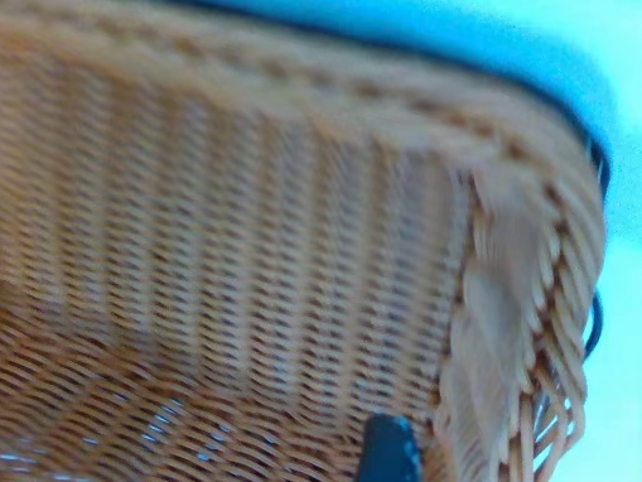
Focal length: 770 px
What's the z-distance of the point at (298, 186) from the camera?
0.333 m
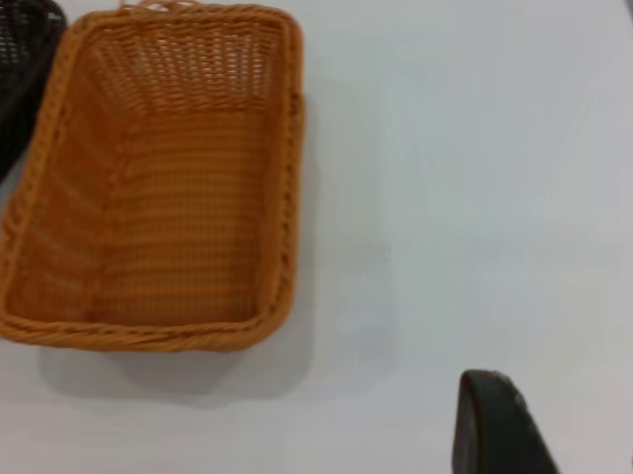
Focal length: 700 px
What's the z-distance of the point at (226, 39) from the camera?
0.601 m
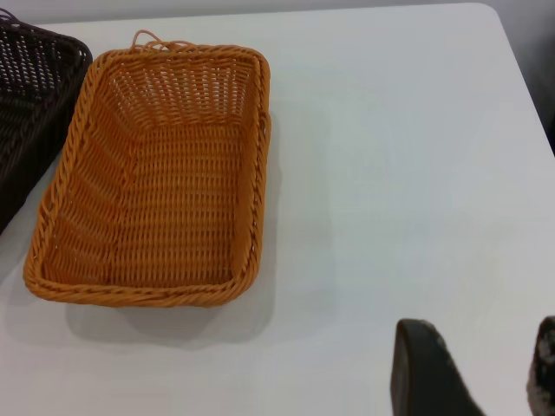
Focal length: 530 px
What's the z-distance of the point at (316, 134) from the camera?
0.615 m
